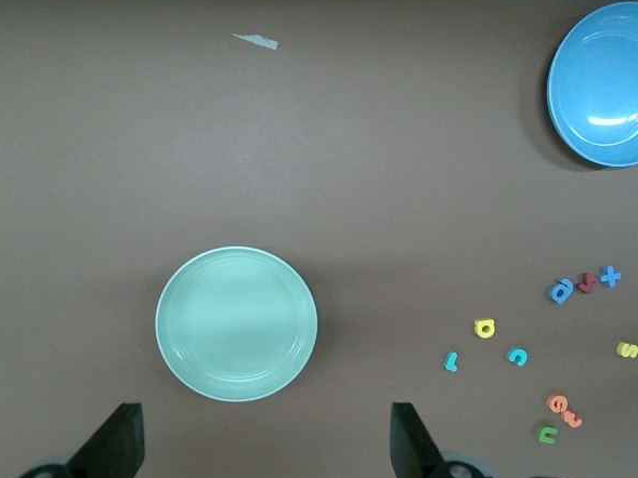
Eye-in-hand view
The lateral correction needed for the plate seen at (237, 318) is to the left.
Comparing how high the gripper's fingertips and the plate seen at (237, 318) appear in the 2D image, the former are lower.
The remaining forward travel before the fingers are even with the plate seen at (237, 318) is 14.5 inches.
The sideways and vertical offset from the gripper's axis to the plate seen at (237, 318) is 2.5 inches left and 2.1 inches down.
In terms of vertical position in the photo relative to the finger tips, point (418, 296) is further up.
